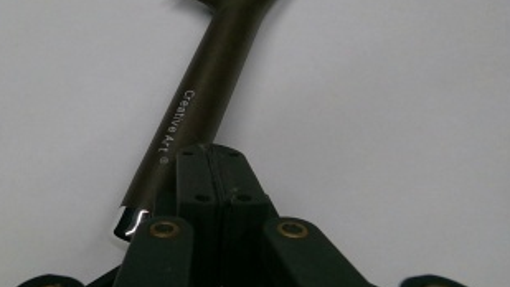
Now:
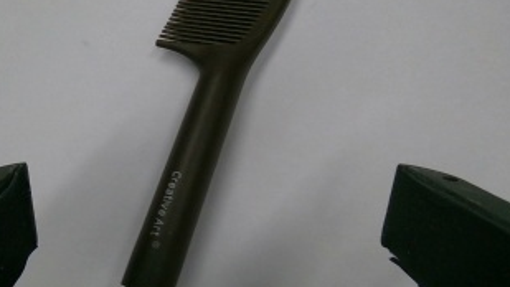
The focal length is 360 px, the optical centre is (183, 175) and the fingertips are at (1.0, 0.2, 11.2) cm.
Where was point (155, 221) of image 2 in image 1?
[165, 138]
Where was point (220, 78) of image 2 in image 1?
[237, 12]
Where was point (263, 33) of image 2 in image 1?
out of view
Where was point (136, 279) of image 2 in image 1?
[139, 197]
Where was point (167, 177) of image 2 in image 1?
[179, 97]
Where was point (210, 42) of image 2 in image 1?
out of view
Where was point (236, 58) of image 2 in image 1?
out of view
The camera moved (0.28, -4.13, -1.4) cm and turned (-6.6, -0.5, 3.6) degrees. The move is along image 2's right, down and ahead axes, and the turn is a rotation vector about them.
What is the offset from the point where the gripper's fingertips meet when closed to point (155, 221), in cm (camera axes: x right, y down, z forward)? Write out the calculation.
Match in image 1: (165, 138)
Lens distortion: small
With the camera's turn undone = (165, 138) rotated by (6.6, 0.5, -3.6) degrees = (164, 97)
Parallax in y = 97 − 221 = -124 px
Pixels from centre = 97 − 175 = -78 px
Depth = (focal length × move down − pixels from centre × move ahead) ÷ parallax = (360 × (-4.13) − (-78) × (-1.4)) ÷ (-124) = (-1486.8 − 109.2) ÷ (-124) = -1596 ÷ (-124) = 12.9 cm
Right of the camera = (x − centre x) × depth ÷ focal length = (155 − 183) × 12.9 ÷ 360 = -1.0 cm
Down from the camera = (y − centre y) × depth ÷ focal length = (221 − 175) × 12.9 ÷ 360 = 1.6 cm
Offset = (right, down, depth) − fingertips = (-1.0, 1.6, 12.9) − (1.0, 0.2, 11.2) = (-2.0, 1.4, 1.7) cm
If I closed now, would that point be between the fingertips? no
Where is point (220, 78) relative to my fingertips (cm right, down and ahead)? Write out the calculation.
Match in image 1: (237, 12)
Lens distortion: small
With the camera's turn undone = (237, 12) rotated by (6.6, 0.5, -3.6) degrees = (231, -45)
Parallax in y = -45 − 78 = -123 px
Pixels from centre = -45 − 175 = -220 px
Depth = (focal length × move down − pixels from centre × move ahead) ÷ parallax = (360 × (-4.13) − (-220) × (-1.4)) ÷ (-123) = (-1486.8 − 308) ÷ (-123) = -1794.8 ÷ (-123) = 14.6 cm
Right of the camera = (x − centre x) × depth ÷ focal length = (220 − 183) × 14.6 ÷ 360 = 1.5 cm
Down from the camera = (y − centre y) × depth ÷ focal length = (78 − 175) × 14.6 ÷ 360 = -3.9 cm
Offset = (right, down, depth) − fingertips = (1.5, -3.9, 14.6) − (1.0, 0.2, 11.2) = (0.5, -4.1, 3.4) cm
If I closed now, would that point be between the fingertips? no
